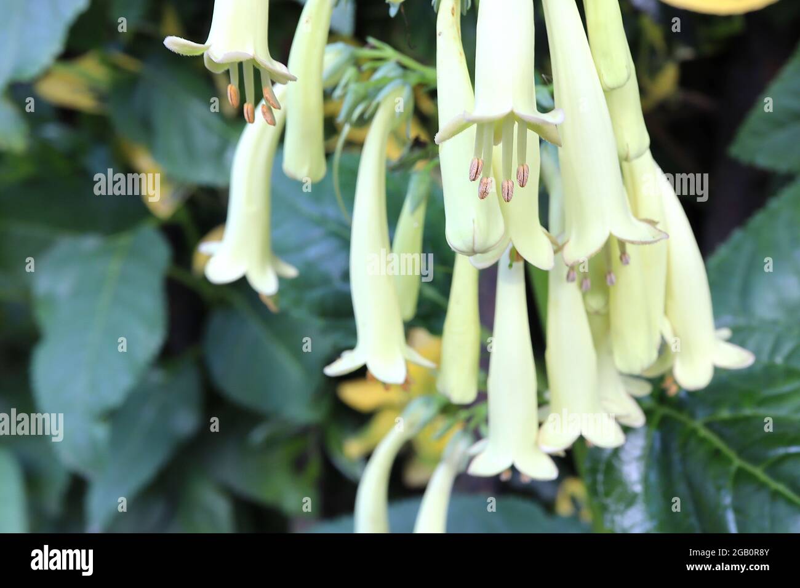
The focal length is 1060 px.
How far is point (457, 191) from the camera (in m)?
0.14
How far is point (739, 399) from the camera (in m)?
0.18
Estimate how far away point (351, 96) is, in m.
0.17
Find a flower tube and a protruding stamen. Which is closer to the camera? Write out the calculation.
Flower tube: at (370, 269), depth ~ 16.8 cm
Protruding stamen: at (507, 154), depth ~ 14.2 cm
Depths: 14.2 < 16.8
Answer: protruding stamen
